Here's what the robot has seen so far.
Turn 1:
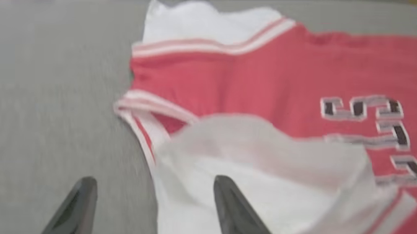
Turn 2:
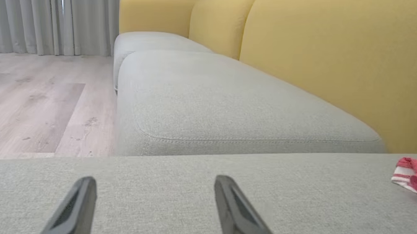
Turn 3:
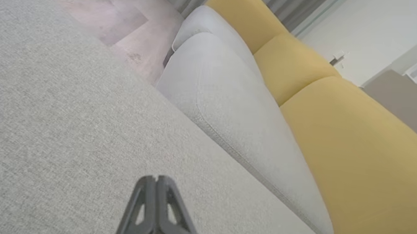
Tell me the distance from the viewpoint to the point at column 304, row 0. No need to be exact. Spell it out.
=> three thousand six hundred twenty-seven millimetres
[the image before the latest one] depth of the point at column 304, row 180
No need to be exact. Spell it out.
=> three hundred forty-eight millimetres
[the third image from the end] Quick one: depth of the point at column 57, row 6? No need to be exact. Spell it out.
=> three hundred twenty-four millimetres
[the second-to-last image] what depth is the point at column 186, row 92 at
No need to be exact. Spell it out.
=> seven hundred thirty-three millimetres
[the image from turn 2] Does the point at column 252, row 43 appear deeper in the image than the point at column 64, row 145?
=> yes
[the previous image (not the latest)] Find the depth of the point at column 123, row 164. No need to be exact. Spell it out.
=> three hundred forty-five millimetres
